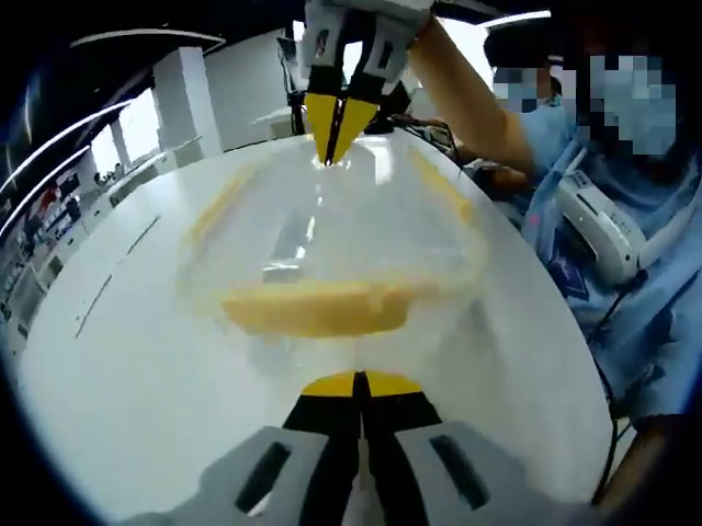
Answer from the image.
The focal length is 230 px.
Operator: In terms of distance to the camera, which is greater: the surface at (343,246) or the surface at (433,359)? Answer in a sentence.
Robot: The surface at (343,246) is more distant.
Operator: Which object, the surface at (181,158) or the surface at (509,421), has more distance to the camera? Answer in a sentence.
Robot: The surface at (181,158) is more distant.
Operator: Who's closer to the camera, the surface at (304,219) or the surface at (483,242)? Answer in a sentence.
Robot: The surface at (483,242) is nearer the lens.
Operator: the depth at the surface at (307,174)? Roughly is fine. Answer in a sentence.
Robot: The surface at (307,174) sits about 35 centimetres away.
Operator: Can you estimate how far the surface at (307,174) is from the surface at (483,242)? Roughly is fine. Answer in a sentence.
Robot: I'd say 28 centimetres.
